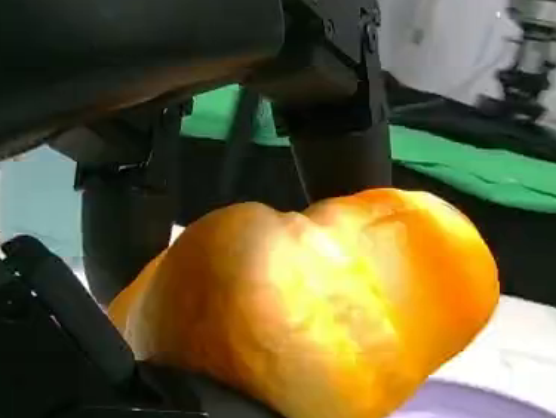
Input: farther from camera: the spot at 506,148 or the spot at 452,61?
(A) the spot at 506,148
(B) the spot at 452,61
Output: (B) the spot at 452,61
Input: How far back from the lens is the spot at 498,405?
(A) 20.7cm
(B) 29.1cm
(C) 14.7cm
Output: (B) 29.1cm
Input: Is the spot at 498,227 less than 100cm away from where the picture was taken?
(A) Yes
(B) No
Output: (A) Yes
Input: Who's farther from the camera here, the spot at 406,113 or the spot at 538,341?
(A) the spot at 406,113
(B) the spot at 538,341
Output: (A) the spot at 406,113
